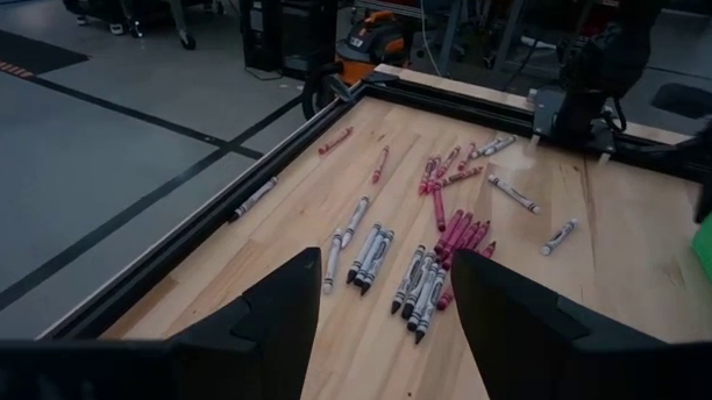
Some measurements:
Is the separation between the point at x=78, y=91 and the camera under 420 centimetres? yes
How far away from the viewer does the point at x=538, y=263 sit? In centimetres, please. Close to 40 centimetres.
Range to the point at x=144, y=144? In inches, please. 81 inches.
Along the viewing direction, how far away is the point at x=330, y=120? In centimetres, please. Looks like 61 centimetres.
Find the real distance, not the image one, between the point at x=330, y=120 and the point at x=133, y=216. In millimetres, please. About 1369 millimetres, straight-line.
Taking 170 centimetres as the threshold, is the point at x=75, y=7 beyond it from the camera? yes
